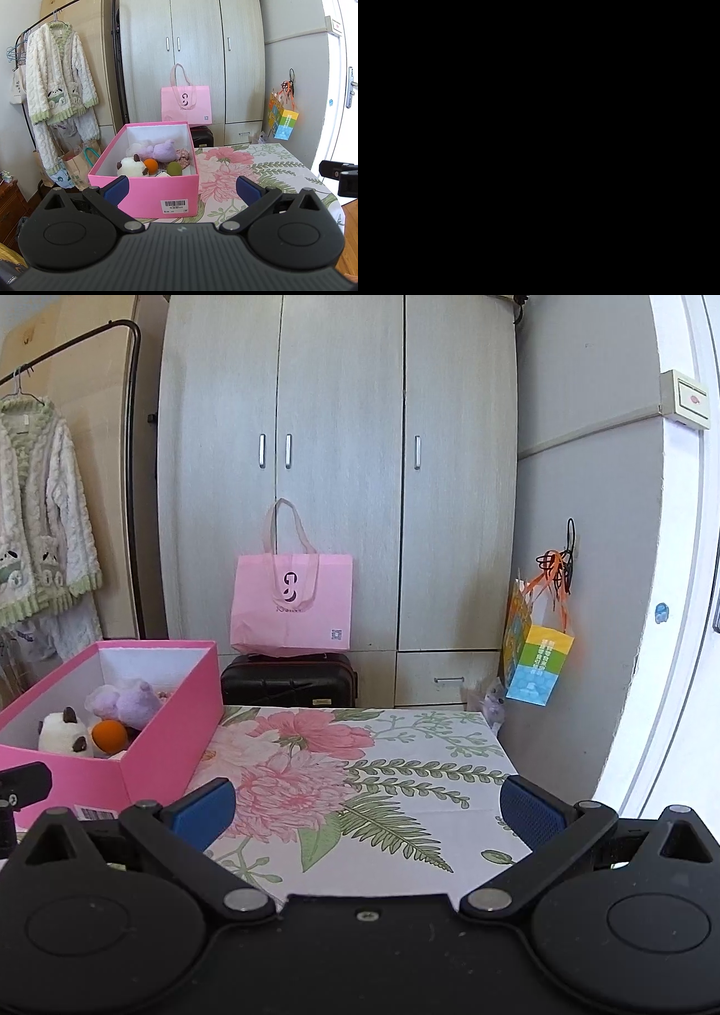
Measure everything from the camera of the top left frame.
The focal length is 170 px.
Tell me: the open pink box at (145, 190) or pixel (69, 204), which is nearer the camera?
pixel (69, 204)
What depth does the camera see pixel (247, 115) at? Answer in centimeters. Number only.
124.0
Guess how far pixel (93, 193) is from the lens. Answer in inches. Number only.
3.3
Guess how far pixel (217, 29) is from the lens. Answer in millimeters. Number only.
962
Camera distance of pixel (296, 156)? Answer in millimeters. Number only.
831
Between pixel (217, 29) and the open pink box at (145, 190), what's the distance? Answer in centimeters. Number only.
113.4
